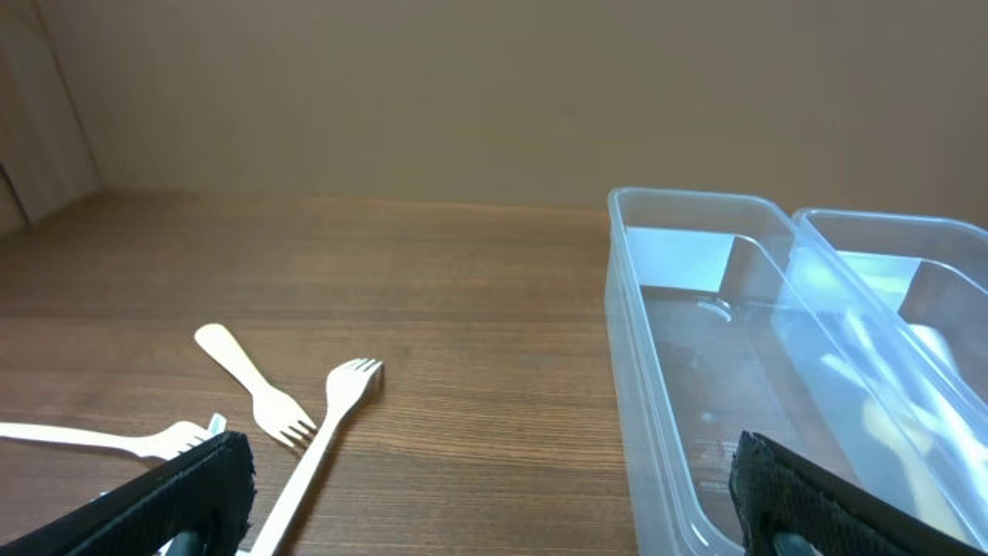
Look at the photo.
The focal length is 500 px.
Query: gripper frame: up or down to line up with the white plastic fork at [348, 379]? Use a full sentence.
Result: In gripper coordinates, the vertical direction toward the white plastic fork at [348, 379] is down.
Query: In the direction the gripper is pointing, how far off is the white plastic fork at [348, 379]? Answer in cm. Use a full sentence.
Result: The axial distance from the jaws to the white plastic fork at [348, 379] is 19.9 cm.
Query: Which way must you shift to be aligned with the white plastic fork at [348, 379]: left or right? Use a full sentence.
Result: The lateral correction needed for the white plastic fork at [348, 379] is to the left.
